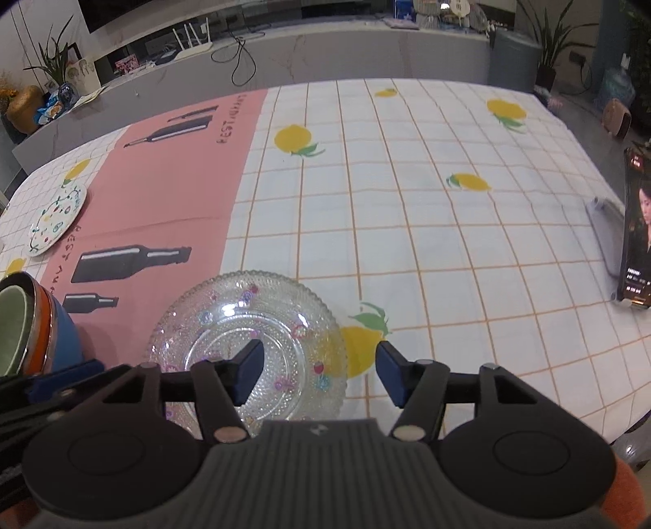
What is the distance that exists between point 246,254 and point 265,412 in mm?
139

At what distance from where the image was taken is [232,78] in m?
1.20

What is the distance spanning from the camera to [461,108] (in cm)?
38.0

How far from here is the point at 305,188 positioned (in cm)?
30.2

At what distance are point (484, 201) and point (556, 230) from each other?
9.0 centimetres

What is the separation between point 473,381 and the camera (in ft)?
0.27

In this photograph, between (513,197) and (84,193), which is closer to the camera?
(513,197)

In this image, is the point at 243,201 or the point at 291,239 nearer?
the point at 291,239

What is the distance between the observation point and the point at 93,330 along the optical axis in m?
0.23

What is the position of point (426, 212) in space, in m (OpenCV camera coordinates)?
(0.099, -0.058, 0.271)

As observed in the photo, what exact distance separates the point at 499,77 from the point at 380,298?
149.1 cm

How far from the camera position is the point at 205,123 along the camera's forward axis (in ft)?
1.35

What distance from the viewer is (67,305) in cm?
25.4

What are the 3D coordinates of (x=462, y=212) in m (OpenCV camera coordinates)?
(0.136, -0.060, 0.268)

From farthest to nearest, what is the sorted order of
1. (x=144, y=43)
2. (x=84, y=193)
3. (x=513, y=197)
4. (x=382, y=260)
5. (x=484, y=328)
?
(x=144, y=43)
(x=84, y=193)
(x=513, y=197)
(x=382, y=260)
(x=484, y=328)

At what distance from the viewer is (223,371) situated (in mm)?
96

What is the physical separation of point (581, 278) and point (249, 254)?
12.61 inches

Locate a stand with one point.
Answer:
[607,234]
